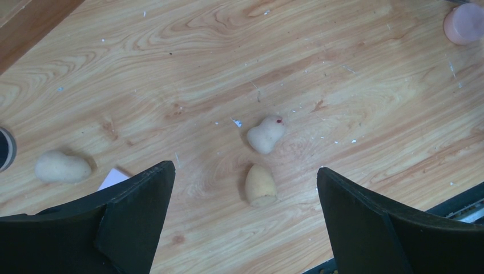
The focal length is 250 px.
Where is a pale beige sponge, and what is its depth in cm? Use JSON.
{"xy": [265, 135], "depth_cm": 30.2}
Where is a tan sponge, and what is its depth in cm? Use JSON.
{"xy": [261, 184], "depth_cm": 29.9}
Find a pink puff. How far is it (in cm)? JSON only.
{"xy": [465, 23], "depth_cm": 34.9}
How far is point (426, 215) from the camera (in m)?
0.079
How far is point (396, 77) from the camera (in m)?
0.356
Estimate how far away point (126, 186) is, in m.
0.101
